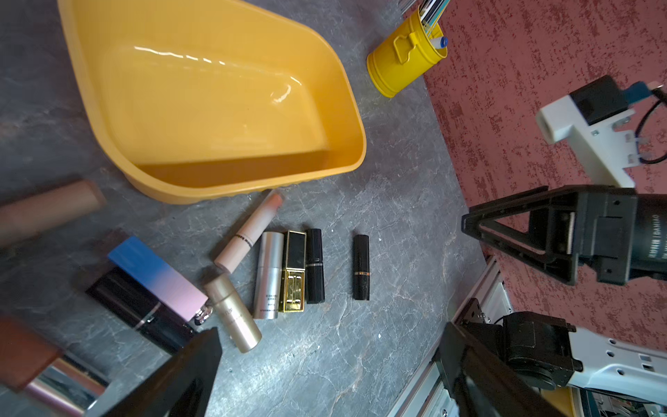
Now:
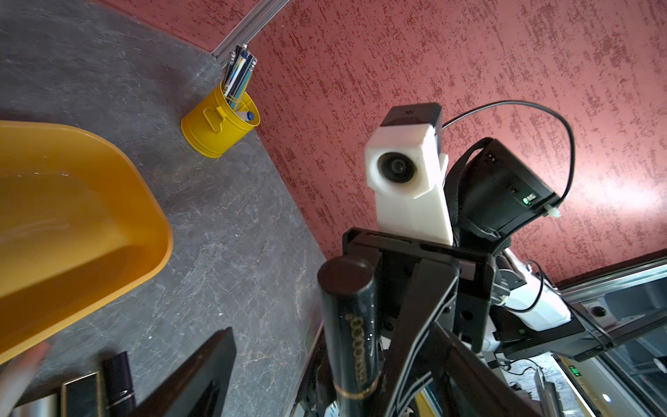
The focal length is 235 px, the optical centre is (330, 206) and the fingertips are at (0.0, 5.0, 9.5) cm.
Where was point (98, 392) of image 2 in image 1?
[304, 249]
